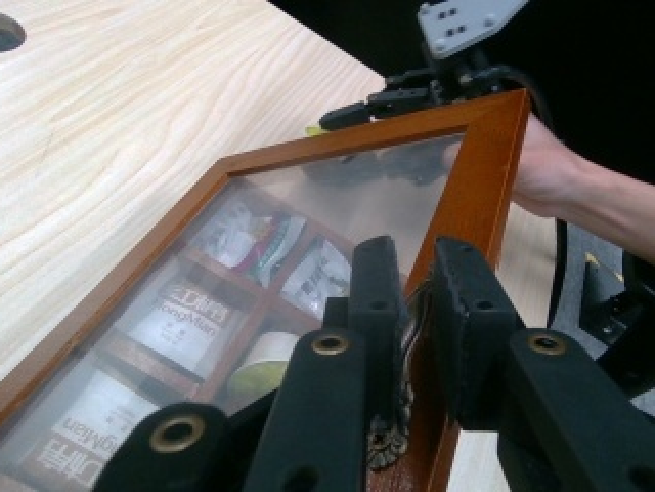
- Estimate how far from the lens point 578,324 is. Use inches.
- Approximately 55.0 in
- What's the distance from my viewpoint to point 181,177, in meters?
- Approximately 0.349 m
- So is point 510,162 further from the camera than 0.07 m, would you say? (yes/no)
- Yes
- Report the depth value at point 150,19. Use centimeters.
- Approximately 43.1 cm
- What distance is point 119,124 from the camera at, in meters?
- Approximately 0.357 m
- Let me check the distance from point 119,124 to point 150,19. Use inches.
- Approximately 5.5 in
